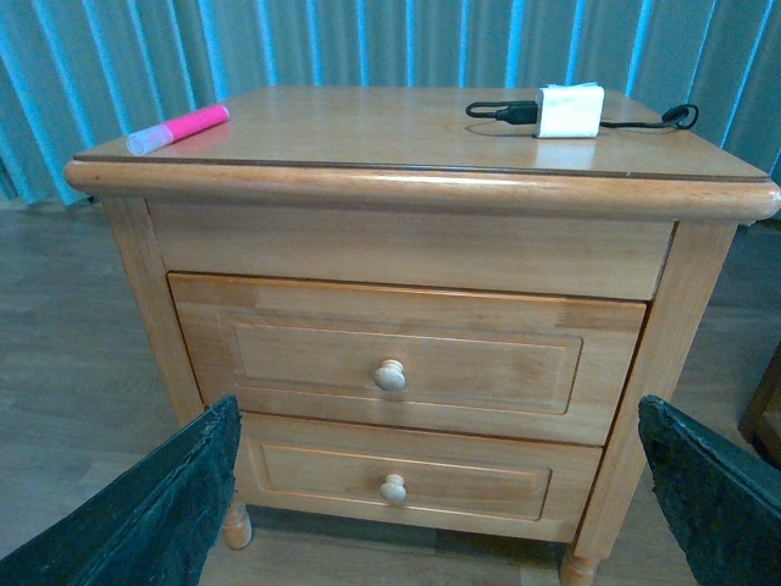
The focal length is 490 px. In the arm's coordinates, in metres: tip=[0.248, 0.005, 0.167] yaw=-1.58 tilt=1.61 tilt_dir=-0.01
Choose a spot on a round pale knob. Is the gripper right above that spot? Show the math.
Round pale knob: pixel (388, 375)
Going straight down, the gripper lands: below the picture
Error right in the picture ≈ -0.017 m
Error up in the picture ≈ 0.234 m
Picture right, in the arm's axes = (cos(yaw), sin(yaw)) = (cos(-1.58), sin(-1.58)) = (-0.009, -1.000)
Picture up, in the arm's axes = (-sin(yaw), cos(yaw)) = (1.000, -0.009)
Move = error right · picture right + error up · picture up = -0.017 · (-0.009, -1.000) + 0.234 · (1.000, -0.009) = (0.234, 0.015) m
New position = tip + move = (0.248, 0.005) + (0.234, 0.015) = (0.482, 0.020) m
Length of the move = √(0.234² + 0.015²) = 0.234 m
Lined up (within 0.02 m)? 0.234 ≥ 0.02, so no
